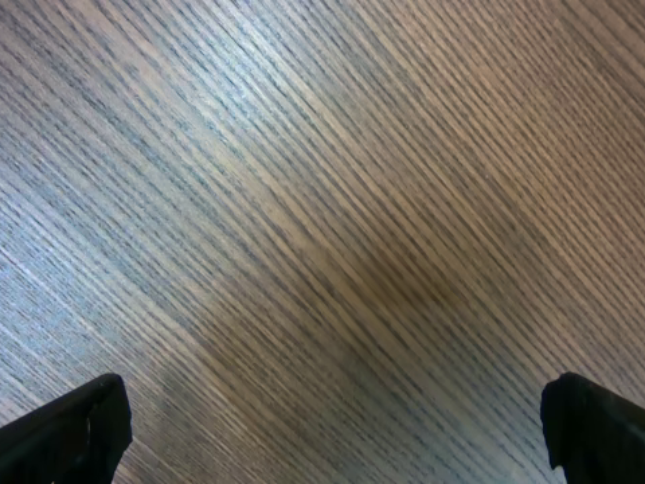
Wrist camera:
The point at (566,149) sits 12 centimetres from the camera.
The estimated depth of the point at (497,132) from the camera is 12 centimetres.
The vector from the point at (86,235) to the point at (497,132) has a length of 12 centimetres.
The point at (442,453) is at a depth of 13 centimetres.
